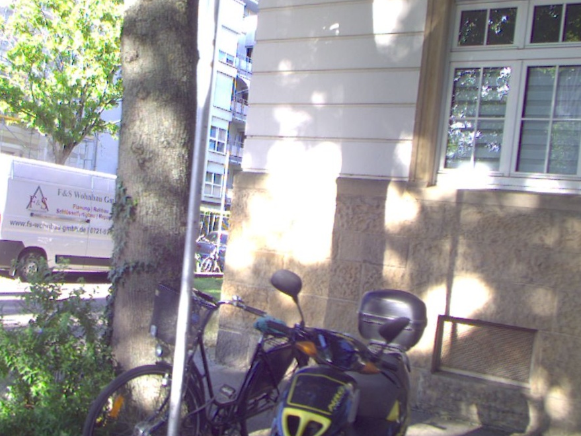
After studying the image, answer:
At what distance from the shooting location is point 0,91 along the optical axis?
71.5 feet

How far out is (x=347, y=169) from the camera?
21.5 ft

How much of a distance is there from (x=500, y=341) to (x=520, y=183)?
1355 mm

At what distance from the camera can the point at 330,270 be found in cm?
648

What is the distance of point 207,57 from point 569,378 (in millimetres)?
4105

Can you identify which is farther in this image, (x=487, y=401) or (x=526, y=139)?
(x=526, y=139)

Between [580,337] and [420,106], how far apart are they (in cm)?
232

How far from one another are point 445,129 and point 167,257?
349 cm

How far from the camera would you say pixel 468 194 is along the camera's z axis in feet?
19.7

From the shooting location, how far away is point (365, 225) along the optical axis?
6.40 m

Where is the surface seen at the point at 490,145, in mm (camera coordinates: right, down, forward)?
(1801, -636, 6360)

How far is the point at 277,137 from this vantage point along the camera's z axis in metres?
6.88

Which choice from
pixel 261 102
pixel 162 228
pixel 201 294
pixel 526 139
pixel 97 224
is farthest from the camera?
pixel 97 224

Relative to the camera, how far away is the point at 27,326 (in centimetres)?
765

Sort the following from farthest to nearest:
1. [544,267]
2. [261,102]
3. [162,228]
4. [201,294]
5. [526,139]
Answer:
[261,102], [526,139], [544,267], [162,228], [201,294]

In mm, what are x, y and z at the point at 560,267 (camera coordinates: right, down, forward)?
(2181, 398, 5721)

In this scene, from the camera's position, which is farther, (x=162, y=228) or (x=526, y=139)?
(x=526, y=139)

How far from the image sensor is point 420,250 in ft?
20.2

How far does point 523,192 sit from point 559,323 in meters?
1.11

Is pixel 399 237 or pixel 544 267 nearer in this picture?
pixel 544 267

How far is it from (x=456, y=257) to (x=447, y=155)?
0.97 meters

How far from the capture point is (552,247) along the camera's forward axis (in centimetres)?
575

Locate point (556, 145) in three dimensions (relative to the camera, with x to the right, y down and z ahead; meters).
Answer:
(2.29, -0.60, 6.14)
